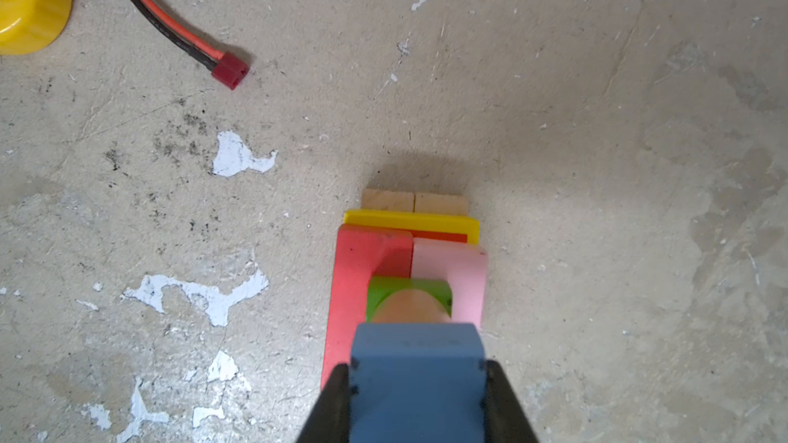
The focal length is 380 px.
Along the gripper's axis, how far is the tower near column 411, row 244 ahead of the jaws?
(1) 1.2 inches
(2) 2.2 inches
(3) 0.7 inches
(2)
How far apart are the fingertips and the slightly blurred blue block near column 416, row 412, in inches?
0.5 inches
